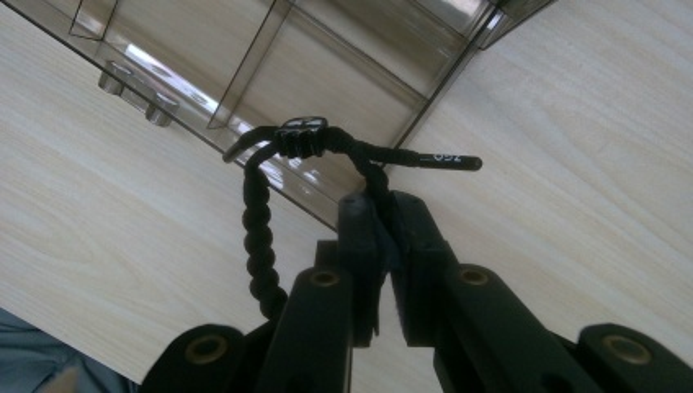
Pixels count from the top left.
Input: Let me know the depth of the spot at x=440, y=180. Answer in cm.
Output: around 17.0cm
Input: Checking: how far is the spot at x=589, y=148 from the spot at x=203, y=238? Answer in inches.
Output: around 7.7in
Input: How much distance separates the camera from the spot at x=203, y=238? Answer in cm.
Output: around 18.9cm
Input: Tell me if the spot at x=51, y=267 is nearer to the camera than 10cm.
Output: no
